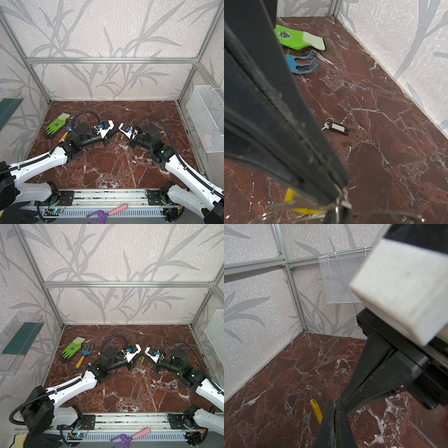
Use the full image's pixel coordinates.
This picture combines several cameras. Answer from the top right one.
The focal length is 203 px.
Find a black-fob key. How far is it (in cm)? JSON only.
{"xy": [337, 127], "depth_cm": 46.1}
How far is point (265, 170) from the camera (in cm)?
8.0
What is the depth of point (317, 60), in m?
0.60
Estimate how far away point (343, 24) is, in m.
0.84
